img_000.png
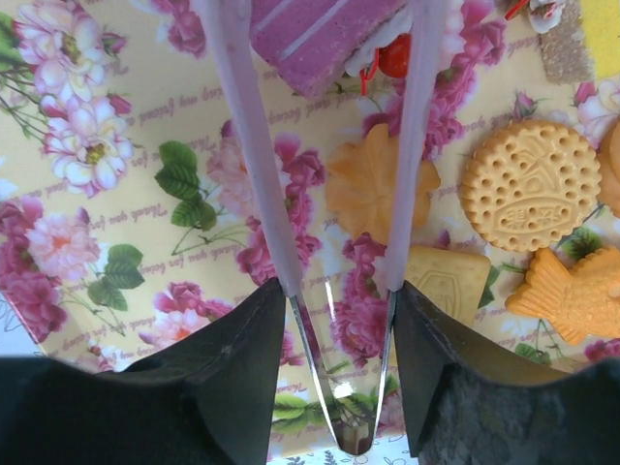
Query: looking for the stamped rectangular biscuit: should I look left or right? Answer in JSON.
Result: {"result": "right"}
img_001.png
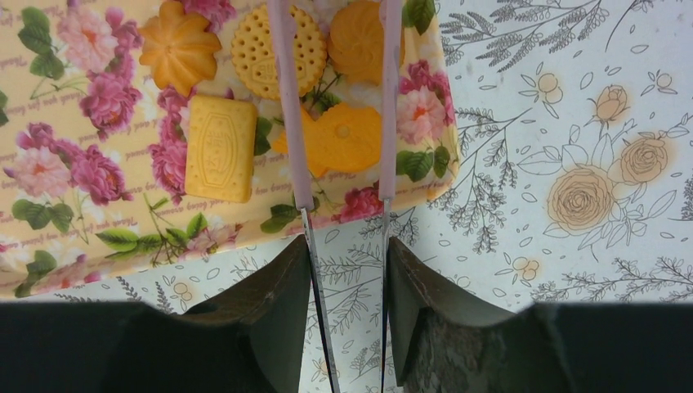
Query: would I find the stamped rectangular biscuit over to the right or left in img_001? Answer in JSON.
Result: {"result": "left"}
